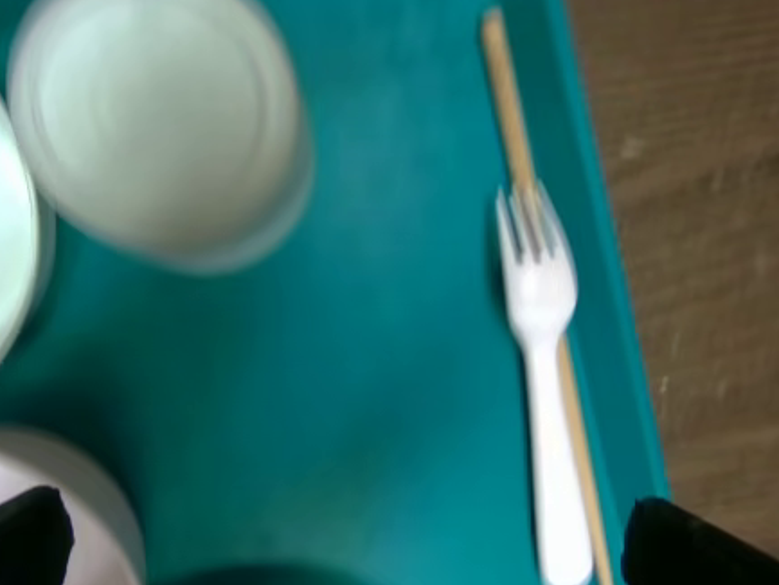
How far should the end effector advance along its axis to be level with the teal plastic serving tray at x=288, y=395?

About 4.3 in.

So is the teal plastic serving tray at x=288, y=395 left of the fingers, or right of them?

Left.

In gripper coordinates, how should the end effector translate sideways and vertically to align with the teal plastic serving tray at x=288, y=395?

Left 0.9 in / down 1.9 in.

